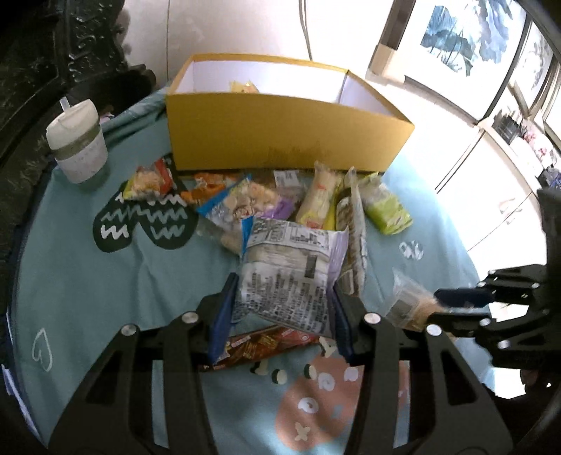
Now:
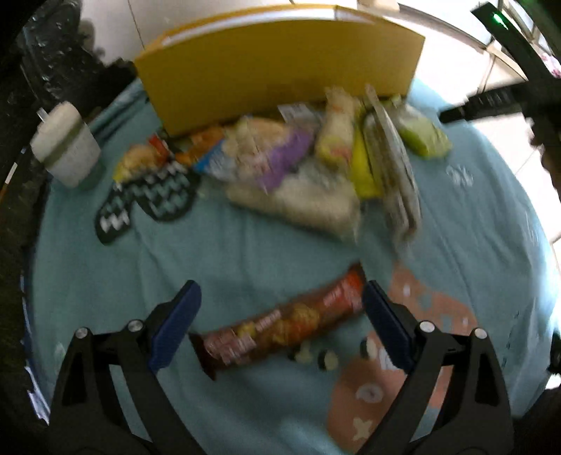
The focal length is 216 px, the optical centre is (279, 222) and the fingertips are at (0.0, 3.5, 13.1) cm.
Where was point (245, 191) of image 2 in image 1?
[235, 241]
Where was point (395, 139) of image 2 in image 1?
[359, 219]
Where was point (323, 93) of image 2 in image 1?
[313, 166]
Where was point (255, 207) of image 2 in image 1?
[241, 254]
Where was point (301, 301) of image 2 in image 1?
[266, 331]
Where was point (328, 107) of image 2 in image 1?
[314, 182]
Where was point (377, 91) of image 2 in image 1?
[359, 170]
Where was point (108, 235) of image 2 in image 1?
[106, 242]
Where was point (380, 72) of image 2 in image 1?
[365, 153]
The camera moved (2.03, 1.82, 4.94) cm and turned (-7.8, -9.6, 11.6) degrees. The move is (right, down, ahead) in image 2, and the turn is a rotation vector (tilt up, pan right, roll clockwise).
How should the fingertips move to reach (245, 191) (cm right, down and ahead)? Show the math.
Match in image 1: (235, 241)
Lens distortion: small
Corrected for the turn = (235, 241) rotated by (7.8, 9.6, -11.6) degrees = (273, 216)
Disparity in x = 273 - 245 = 28 px
Pixels from centre = 273 - 279 = -6 px
Depth = (focal length × move right - pixels from centre × move ahead) / disparity = (216 × 2.03 - (-6) × 4.94) / 28 = (438.48 - (-29.64)) / 28 = 468.12 / 28 = 16.7 cm
Right of the camera = (x - centre x) × depth / focal length = (245 - 279) × 16.7 / 216 = -2.6 cm
Down from the camera = (y - centre y) × depth / focal length = (191 - 222) × 16.7 / 216 = -2.4 cm
From the fingertips = (right, down, depth) - fingertips = (-2.6, -2.4, 16.7) - (0.0, 3.5, 13.1) = (-2.6, -5.9, 3.6) cm
Is that point where the fingertips would close? no
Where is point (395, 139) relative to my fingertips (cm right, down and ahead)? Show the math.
Match in image 1: (359, 219)
Lens distortion: too large to triangulate
Estimated depth ≈ 14.1 cm
Right of the camera ≈ 9.0 cm
Down from the camera ≈ -6.4 cm
From the fingertips = (right, down, depth) - fingertips = (9.0, -6.4, 14.1) - (0.0, 3.5, 13.1) = (9.0, -9.9, 1.0) cm
Is that point where the fingertips would close? no
